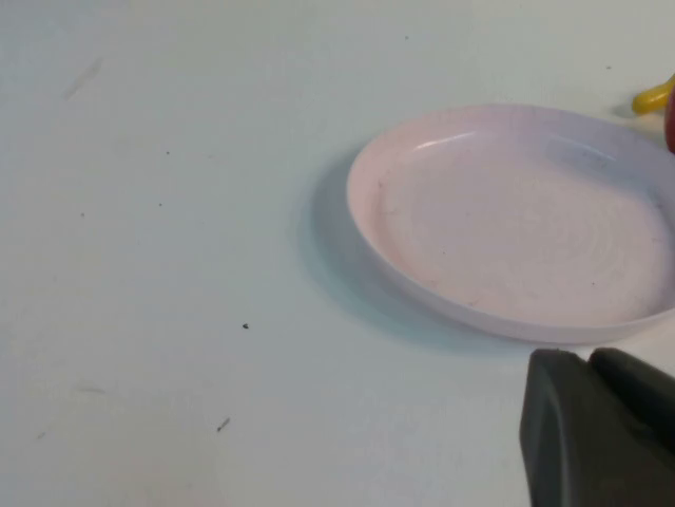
Report the depth difference of the pink plate at (x=507, y=210) with respect to point (x=584, y=294).
1. 124 mm
2. 46 mm
3. 28 mm
4. 75 mm
=> 2.
Report the depth difference of point (x=394, y=68) with respect to point (x=523, y=174).
1. 183 mm
2. 64 mm
3. 108 mm
4. 38 mm
=> 3.
Report the depth difference of point (x=338, y=218) with respect to point (x=547, y=409).
1. 419 mm
2. 248 mm
3. 146 mm
=> 2.
Report the depth difference of point (x=393, y=207) with respect to point (x=172, y=467).
1. 109 mm
2. 55 mm
=> 1.
Determine the distance from point (x=523, y=174) to the pink plate at (x=507, y=210).
1. 73 mm
2. 18 mm
3. 36 mm
=> 3.
Checking: how far is point (x=172, y=467) from point (x=338, y=218)?
1. 160 mm
2. 327 mm
3. 78 mm
4. 672 mm
=> 1.
